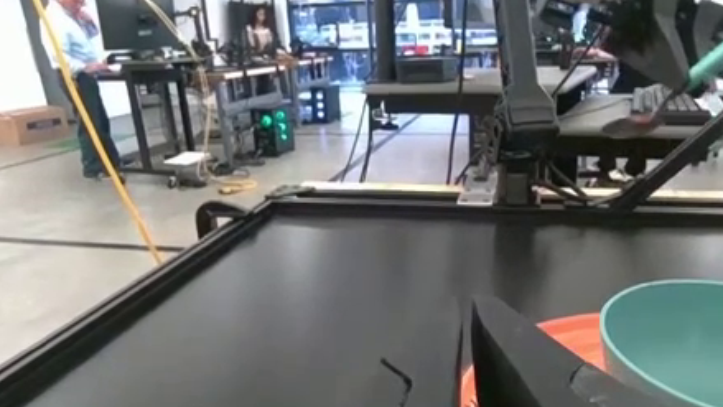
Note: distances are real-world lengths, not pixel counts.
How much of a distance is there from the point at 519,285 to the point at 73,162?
6.121 meters

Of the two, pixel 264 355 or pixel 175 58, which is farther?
pixel 175 58

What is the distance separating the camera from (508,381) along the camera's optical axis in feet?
0.249

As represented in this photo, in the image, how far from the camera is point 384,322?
495 mm

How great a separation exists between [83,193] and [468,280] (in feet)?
15.653

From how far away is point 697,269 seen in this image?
0.544m

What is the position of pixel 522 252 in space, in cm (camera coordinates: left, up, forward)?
(-19.5, -6.0, 62.6)

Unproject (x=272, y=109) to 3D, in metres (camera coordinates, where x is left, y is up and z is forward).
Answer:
(0.835, 0.894, 5.290)

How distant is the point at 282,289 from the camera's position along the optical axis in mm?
581

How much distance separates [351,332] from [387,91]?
872 millimetres

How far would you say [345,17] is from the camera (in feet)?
18.538

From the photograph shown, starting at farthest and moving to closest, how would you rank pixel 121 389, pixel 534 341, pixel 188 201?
pixel 188 201 → pixel 121 389 → pixel 534 341

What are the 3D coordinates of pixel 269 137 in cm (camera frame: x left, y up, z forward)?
(86.3, 62.2, 526.0)

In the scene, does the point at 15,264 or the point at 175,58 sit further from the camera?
the point at 175,58

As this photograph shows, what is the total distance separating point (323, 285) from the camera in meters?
0.582

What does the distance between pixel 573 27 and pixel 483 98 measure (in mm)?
718

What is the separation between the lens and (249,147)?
17.329 ft

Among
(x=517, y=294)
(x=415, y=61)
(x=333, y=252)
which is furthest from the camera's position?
(x=415, y=61)

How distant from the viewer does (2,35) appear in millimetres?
5991

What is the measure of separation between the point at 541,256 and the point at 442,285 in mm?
139

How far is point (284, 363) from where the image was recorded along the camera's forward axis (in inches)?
17.46

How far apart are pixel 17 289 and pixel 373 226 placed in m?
2.861

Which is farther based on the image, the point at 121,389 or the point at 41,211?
the point at 41,211
